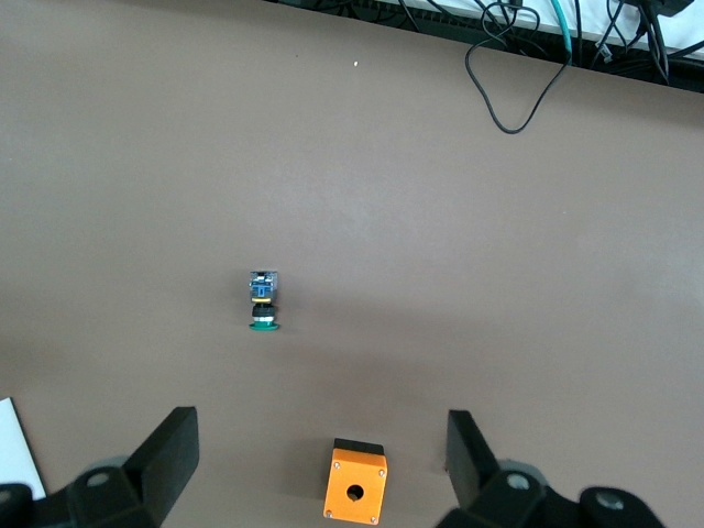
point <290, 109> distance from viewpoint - 57.7 cm
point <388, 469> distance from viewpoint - 60.6 cm
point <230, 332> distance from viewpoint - 59.4 cm
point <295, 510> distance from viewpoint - 60.9 cm
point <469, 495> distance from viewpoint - 11.8 cm
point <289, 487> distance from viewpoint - 60.7 cm
